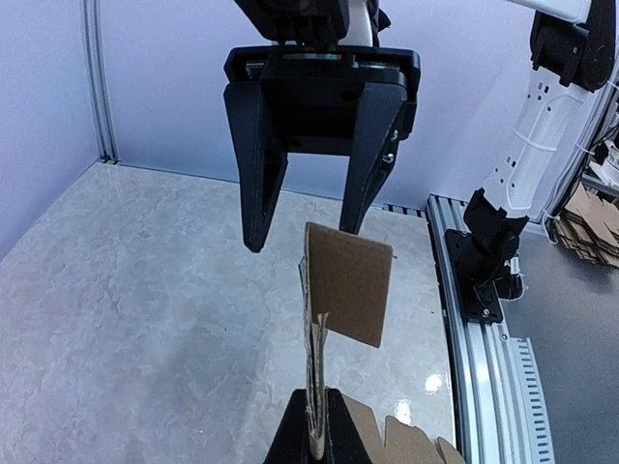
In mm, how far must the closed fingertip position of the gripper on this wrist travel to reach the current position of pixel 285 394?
286

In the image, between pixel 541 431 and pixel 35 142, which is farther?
pixel 35 142

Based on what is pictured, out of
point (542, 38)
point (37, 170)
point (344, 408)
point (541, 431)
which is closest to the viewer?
point (344, 408)

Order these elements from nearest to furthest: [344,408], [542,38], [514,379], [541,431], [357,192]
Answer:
[344,408], [357,192], [542,38], [541,431], [514,379]

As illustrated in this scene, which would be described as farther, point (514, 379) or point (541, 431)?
point (514, 379)

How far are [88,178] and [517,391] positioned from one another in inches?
32.77

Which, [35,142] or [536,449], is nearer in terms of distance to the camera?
[536,449]

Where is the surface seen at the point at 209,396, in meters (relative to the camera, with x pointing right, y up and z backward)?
(-0.110, -0.178, -0.332)

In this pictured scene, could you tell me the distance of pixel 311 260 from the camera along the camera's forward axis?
13.7cm

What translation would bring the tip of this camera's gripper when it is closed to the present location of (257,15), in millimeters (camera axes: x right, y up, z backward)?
(-21, 134, -18)

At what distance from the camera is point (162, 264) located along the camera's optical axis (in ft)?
1.515

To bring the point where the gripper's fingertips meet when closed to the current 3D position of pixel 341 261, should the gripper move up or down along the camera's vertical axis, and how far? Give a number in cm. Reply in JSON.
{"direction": "up", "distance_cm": 4.0}

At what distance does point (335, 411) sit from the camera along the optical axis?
0.256 feet

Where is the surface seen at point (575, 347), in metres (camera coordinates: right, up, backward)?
(0.434, -0.188, -0.419)

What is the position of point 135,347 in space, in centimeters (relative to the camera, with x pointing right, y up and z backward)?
(-21.0, -13.8, -35.9)

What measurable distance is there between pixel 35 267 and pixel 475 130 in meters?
0.801

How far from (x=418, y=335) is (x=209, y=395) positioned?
27.4cm

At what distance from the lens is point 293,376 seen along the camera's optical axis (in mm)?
367

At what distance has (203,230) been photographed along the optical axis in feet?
1.726

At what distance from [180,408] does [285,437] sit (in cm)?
31.5

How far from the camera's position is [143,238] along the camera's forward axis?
1.621 ft

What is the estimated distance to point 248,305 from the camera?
432 millimetres

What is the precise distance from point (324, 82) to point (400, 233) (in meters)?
0.466

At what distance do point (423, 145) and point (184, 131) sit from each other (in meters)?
0.481

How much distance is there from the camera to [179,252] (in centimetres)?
48.4

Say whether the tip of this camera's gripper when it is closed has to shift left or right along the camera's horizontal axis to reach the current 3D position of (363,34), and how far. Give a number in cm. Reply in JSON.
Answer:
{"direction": "right", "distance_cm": 2.6}

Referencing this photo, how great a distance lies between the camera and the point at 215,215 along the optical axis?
1.829ft
